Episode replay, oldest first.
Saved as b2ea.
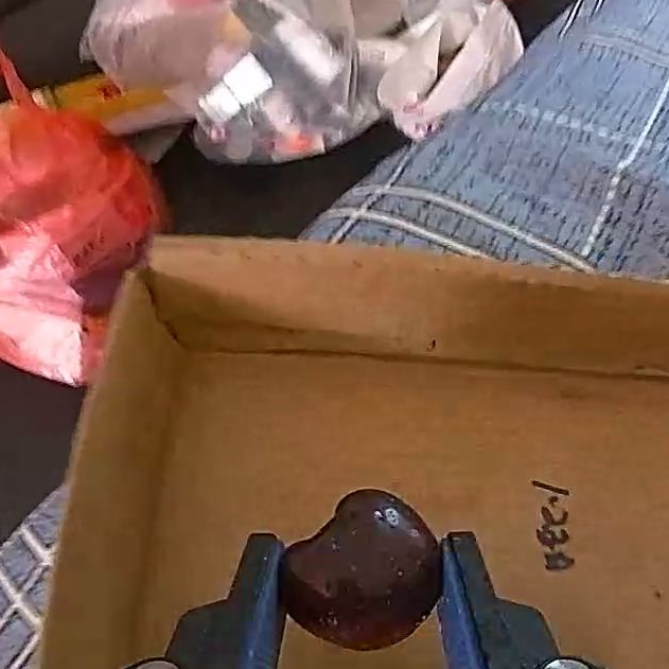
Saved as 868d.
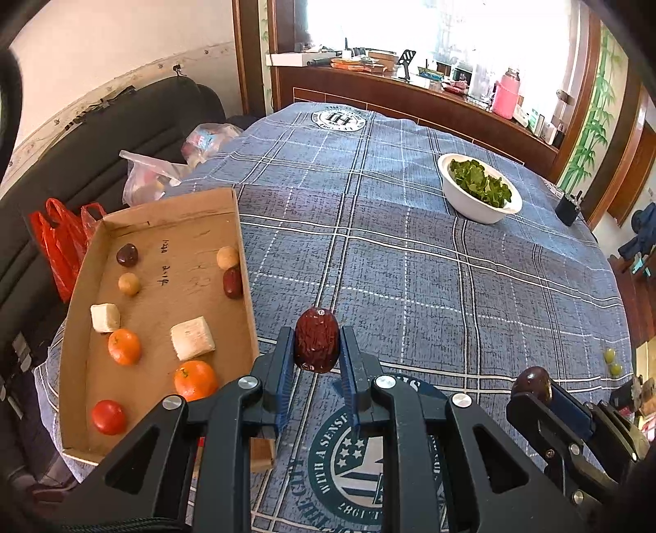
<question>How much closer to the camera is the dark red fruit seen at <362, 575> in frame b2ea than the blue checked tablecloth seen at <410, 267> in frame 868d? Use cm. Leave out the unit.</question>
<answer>16.4</answer>
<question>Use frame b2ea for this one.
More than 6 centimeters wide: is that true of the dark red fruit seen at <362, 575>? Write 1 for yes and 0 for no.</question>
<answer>0</answer>
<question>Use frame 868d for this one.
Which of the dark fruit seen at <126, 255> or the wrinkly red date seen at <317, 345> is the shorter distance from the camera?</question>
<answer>wrinkly red date</answer>
